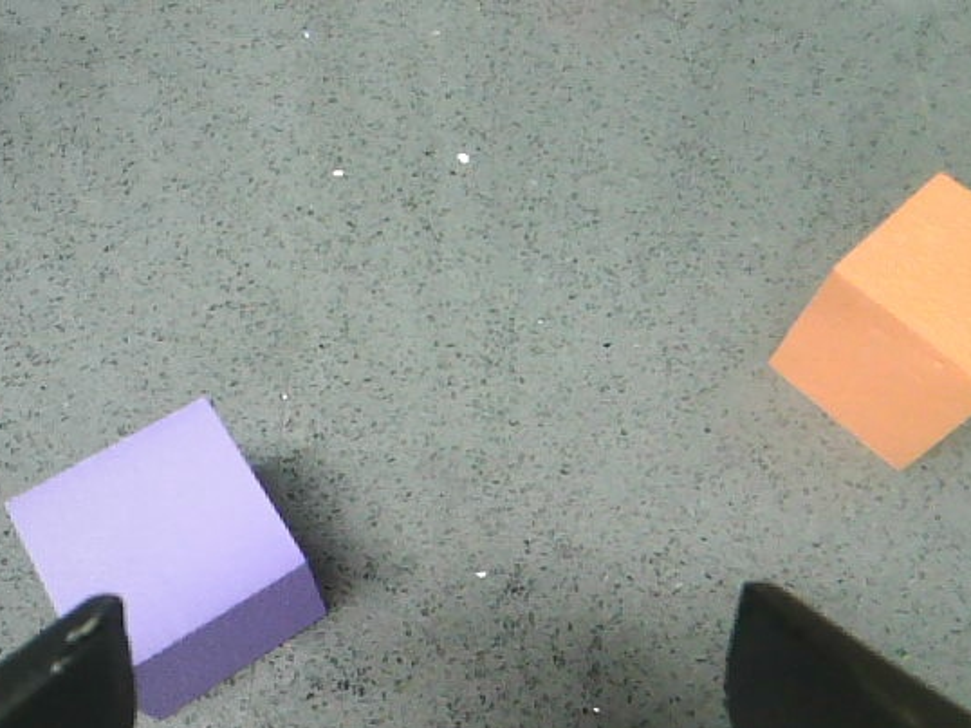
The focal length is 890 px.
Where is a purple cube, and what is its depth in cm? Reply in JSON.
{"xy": [168, 544], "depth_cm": 24.0}
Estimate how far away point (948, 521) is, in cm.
30.9
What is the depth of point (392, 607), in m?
0.293
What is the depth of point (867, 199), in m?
0.370
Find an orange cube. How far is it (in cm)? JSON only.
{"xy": [906, 345], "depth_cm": 27.8}
